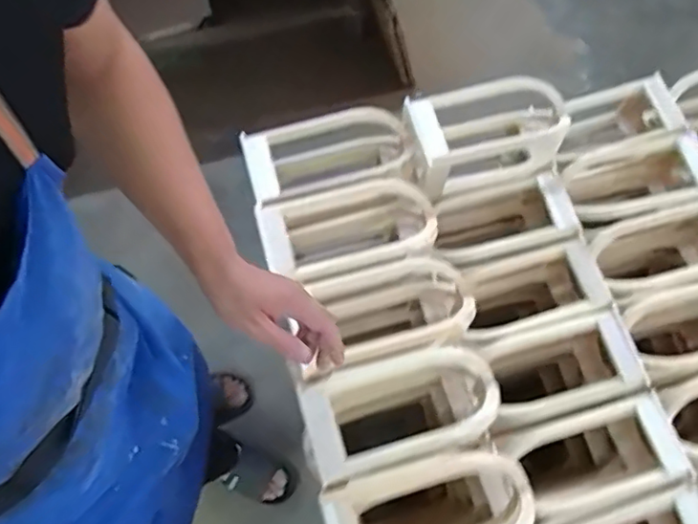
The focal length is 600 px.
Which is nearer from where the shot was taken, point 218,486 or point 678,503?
point 678,503

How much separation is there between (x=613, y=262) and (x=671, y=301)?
0.506 ft

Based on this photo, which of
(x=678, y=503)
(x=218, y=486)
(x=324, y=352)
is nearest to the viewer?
(x=324, y=352)

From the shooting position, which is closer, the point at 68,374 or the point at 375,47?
the point at 68,374

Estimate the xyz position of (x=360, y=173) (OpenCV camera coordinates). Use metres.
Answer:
(0.018, -0.132, 0.895)

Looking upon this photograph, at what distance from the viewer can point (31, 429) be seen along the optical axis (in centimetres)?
38.4

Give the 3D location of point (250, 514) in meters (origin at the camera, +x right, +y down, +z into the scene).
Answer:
(-0.218, 0.556, 1.319)

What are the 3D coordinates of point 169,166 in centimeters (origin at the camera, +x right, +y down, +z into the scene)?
(-16.9, -9.0, 56.4)

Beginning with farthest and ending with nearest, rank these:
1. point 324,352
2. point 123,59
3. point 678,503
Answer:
point 678,503 > point 324,352 > point 123,59

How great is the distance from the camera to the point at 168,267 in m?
1.425

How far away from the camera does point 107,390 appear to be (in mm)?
519

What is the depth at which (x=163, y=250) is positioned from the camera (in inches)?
55.73

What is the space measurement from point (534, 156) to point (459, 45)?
3.746 ft

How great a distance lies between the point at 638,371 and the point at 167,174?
2.324ft

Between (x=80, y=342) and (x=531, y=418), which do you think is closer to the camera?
(x=80, y=342)

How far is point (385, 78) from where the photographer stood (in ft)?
5.411

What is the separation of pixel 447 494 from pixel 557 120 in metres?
0.689

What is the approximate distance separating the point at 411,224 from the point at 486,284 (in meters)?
0.215

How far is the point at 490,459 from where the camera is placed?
0.752 metres

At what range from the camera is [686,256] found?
1052mm

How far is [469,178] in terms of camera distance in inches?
42.27

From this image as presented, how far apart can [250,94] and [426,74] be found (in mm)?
681

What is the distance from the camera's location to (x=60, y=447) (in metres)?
0.462
